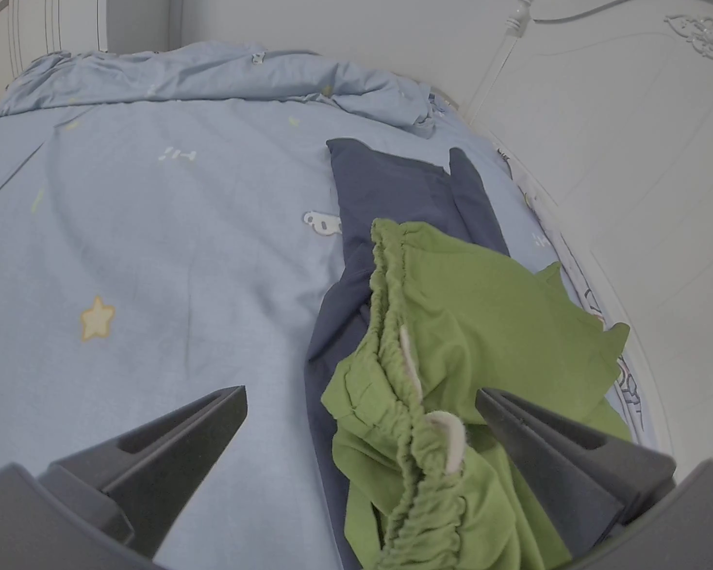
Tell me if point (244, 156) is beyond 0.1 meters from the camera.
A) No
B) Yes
B) Yes
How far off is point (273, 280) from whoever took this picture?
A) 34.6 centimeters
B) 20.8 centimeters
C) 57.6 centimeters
B) 20.8 centimeters
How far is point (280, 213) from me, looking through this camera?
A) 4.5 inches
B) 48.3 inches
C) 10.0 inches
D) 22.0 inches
C) 10.0 inches
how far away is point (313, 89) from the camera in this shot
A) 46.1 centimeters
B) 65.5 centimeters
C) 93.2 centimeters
A) 46.1 centimeters
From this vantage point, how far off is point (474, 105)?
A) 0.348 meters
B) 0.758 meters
B) 0.758 meters
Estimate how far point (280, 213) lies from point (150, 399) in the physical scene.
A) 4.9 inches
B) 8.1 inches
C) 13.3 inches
B) 8.1 inches
